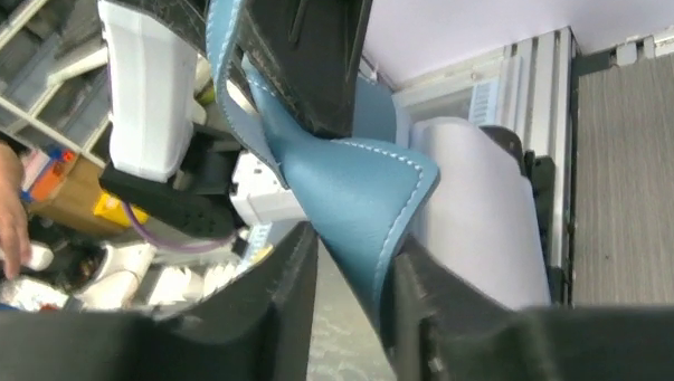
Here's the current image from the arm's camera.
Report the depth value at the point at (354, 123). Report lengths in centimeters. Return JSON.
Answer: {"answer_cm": 15.7}
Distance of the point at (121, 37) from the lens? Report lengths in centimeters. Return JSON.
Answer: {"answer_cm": 31.7}
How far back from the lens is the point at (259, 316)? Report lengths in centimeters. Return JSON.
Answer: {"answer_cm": 7.6}
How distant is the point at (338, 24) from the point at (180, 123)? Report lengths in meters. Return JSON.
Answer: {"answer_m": 0.262}
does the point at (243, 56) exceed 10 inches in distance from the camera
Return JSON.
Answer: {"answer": false}
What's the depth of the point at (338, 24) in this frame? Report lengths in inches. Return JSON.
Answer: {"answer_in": 6.7}
